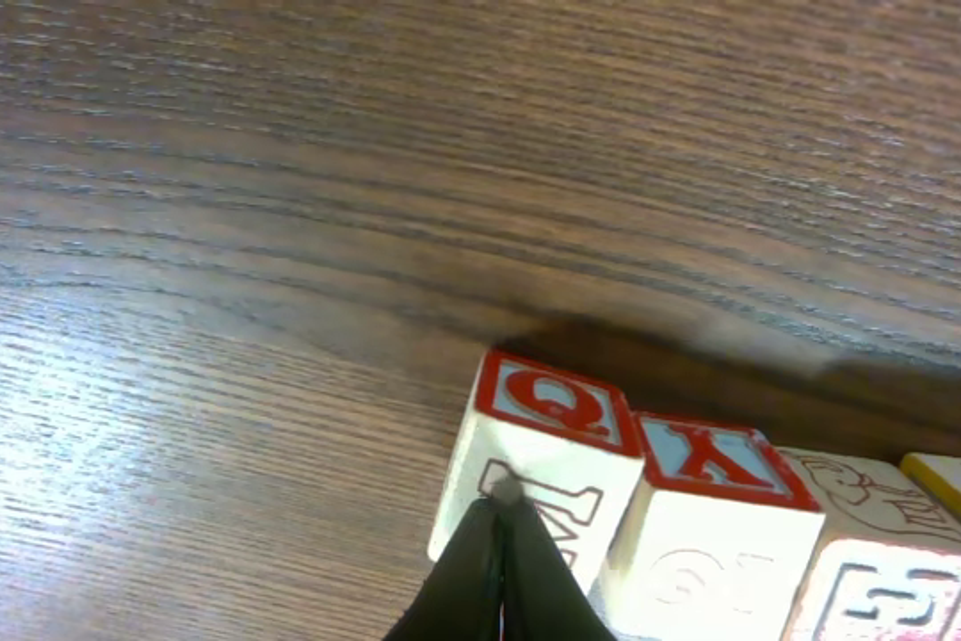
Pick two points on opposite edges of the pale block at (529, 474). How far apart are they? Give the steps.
Real size ≈ 2.9 cm
Edge pixels: (455, 452), (625, 504)
Size in the image = √((625 − 455)² + (504 − 452)²) = 178 px
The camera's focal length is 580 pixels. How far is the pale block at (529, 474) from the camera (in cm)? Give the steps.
Depth = focal length × real size / size in the image = 580 × 2.9 / 178 = 9.4 cm
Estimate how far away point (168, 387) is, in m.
0.13
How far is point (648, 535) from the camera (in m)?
0.10
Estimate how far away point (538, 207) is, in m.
0.11
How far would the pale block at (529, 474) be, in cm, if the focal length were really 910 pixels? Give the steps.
Depth = focal length × real size / size in the image = 910 × 2.9 / 178 = 14.8 cm
